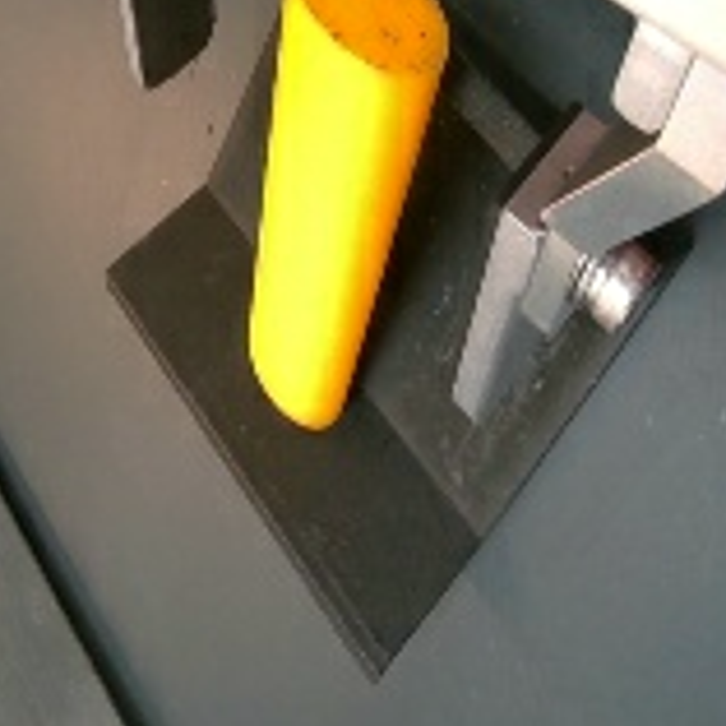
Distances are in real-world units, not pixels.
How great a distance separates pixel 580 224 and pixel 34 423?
0.26 meters

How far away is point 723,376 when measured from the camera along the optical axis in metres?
0.18

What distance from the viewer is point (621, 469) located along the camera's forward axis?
0.620 ft

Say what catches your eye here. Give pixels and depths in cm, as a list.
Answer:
- fixture [349,534]: 19.6 cm

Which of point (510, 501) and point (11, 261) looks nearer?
point (510, 501)

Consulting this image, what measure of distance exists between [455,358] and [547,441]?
0.093ft

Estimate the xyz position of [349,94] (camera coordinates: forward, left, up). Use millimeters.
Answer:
(124, 3, 35)

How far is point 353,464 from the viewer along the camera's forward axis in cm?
20.3

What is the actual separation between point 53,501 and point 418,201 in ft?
0.63

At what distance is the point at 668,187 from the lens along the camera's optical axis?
0.345ft

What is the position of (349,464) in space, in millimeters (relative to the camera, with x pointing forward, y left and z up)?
(203, 4, -21)

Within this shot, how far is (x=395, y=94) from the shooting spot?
0.12m

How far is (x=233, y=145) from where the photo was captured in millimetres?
224

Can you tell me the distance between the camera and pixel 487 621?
0.688 ft

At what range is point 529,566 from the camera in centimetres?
20.3

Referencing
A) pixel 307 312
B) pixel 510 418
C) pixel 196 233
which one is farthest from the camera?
pixel 196 233

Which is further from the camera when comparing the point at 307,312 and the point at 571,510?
the point at 571,510

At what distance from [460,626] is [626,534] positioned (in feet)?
0.17
